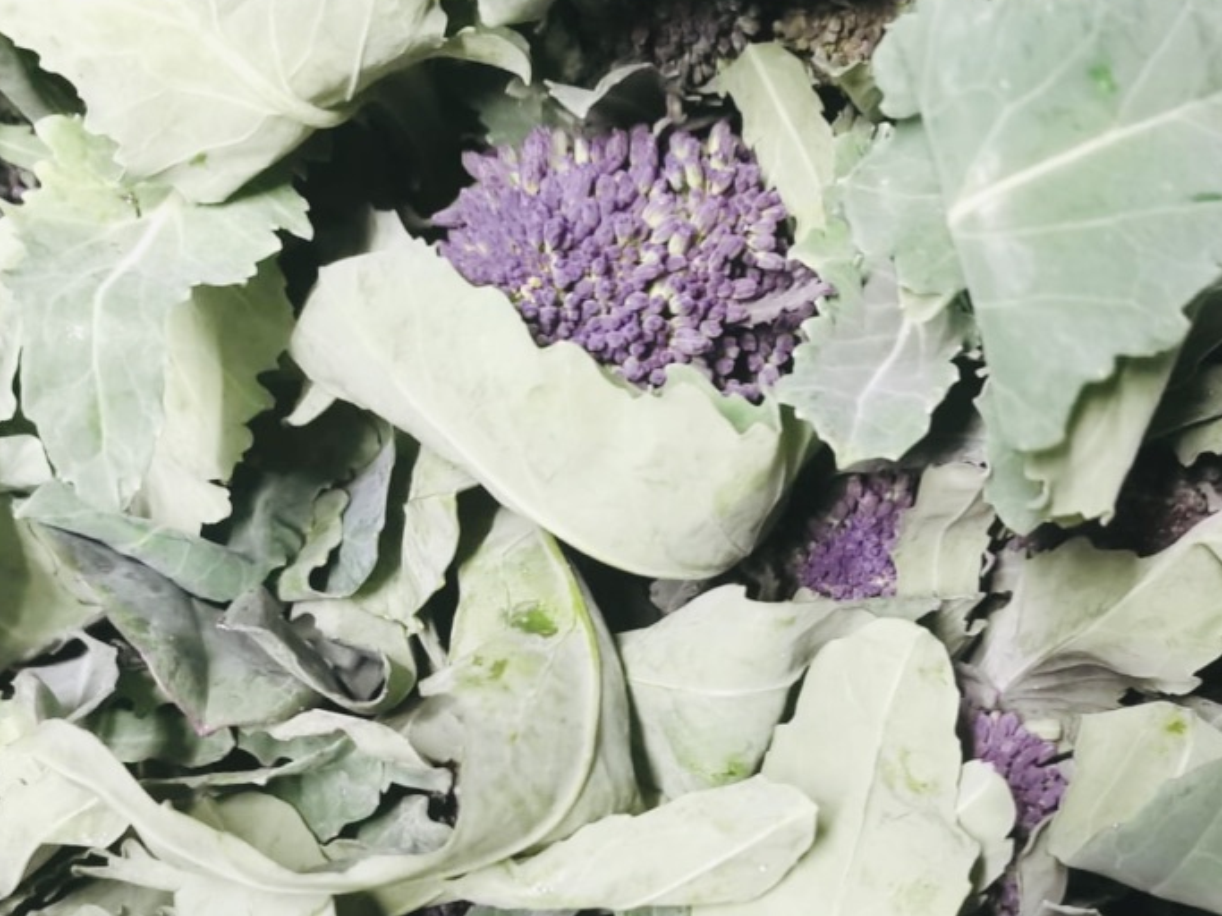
Give the depth of the green leaf seen at <1079, 179> relative to the camera.
Answer: 29.5 cm
How far does the camera sit from pixel <337, 24>?
Answer: 33.3 cm
How far from the camera would you say the purple sprouting broccoli seen at <637, 253> is?
Answer: 34.4 cm
Compute the depth of pixel <339, 204> in camera coordinates.
Answer: 37.2 cm
What's the range from the camera to pixel <598, 686>?
Answer: 35.4 cm
